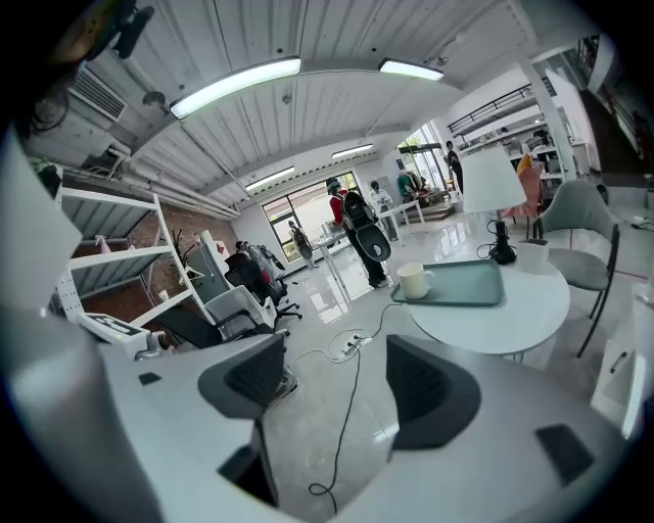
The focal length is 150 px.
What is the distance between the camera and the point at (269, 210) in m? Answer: 4.43
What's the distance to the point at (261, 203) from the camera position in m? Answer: 4.38
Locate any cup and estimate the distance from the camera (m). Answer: (414, 281), 0.42 meters
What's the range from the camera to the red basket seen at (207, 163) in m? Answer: No red basket in view
